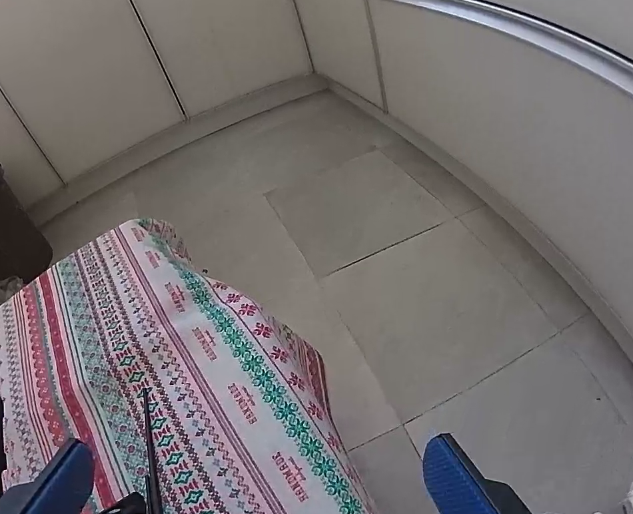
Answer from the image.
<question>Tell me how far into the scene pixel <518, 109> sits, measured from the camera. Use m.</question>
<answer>0.515 metres</answer>
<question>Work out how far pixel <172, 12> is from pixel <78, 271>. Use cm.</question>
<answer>79.9 centimetres</answer>
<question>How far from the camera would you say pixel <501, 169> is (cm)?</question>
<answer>62.5 centimetres</answer>
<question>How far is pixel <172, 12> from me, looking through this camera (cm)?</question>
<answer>88.4 centimetres</answer>
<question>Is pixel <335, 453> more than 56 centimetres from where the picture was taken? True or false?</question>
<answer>false</answer>
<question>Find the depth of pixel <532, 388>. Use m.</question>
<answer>0.509 metres</answer>
